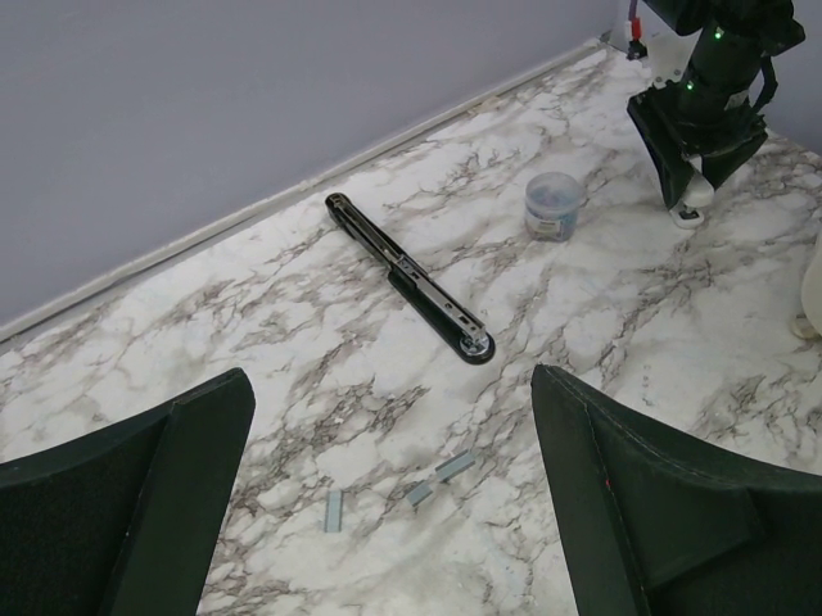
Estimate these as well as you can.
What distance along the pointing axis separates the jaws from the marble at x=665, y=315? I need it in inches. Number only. 9.4
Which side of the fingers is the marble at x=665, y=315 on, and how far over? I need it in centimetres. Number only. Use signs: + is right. +26.1
